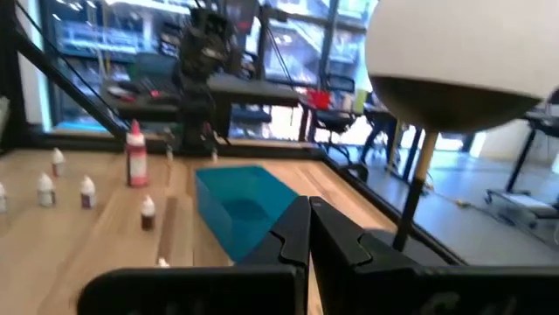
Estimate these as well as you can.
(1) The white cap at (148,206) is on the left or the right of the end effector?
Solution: Left
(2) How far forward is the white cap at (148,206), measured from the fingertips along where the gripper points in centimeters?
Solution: 25.2 centimetres
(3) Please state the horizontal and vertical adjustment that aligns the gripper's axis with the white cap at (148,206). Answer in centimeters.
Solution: Left 20.3 centimetres / down 14.7 centimetres
